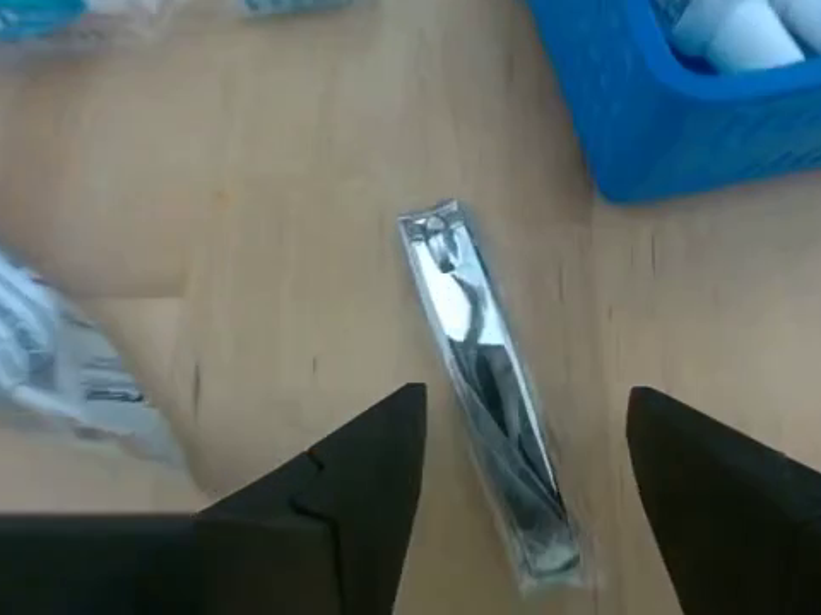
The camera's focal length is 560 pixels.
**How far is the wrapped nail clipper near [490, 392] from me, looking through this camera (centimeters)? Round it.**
~11 cm

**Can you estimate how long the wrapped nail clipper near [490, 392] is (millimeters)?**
~79 mm

